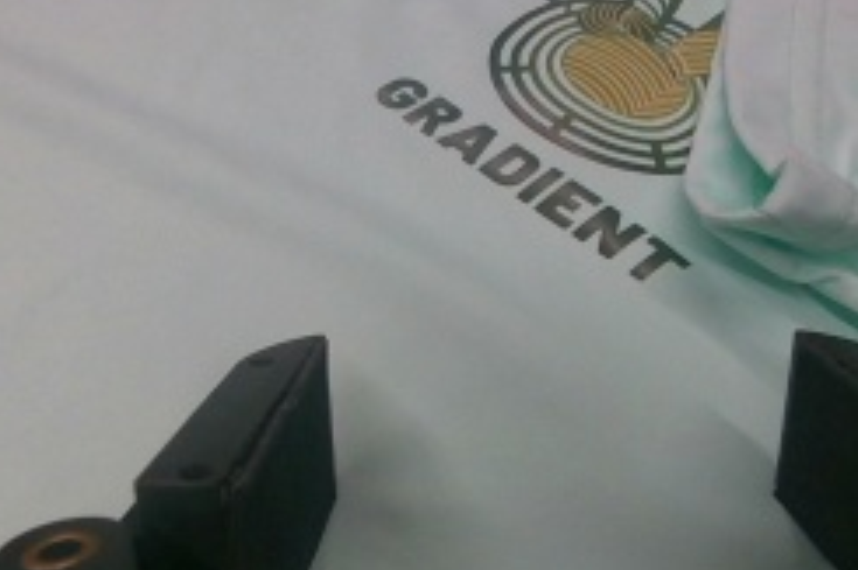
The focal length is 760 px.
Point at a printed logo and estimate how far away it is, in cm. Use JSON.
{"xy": [604, 61], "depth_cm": 15.0}
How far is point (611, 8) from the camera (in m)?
0.16
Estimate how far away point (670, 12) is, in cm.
15.7
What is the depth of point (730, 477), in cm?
10.6
